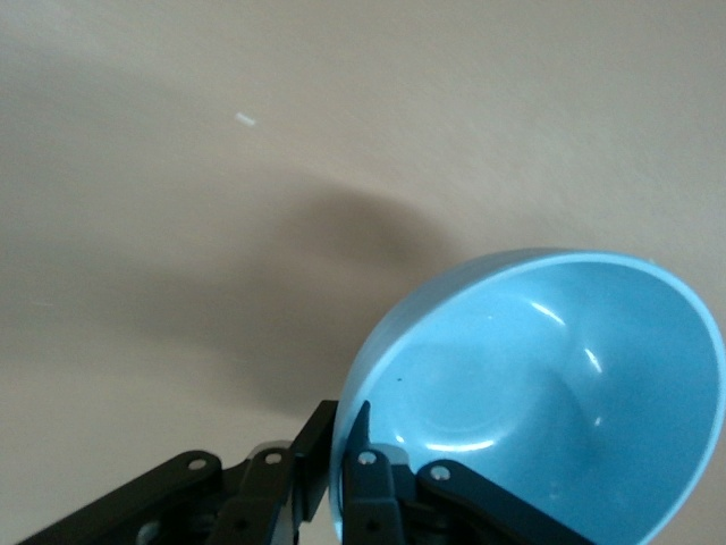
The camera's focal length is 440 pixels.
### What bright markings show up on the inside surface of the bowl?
There are several small white streaks and spots where light reflects off its glossy surface.

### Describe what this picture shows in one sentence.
A black robot gripper holds the rim of a tilted light blue bowl above a plain beige surface with soft shadows on it.

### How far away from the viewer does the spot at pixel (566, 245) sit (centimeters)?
approximately 24.8 centimetres

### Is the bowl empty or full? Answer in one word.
Empty

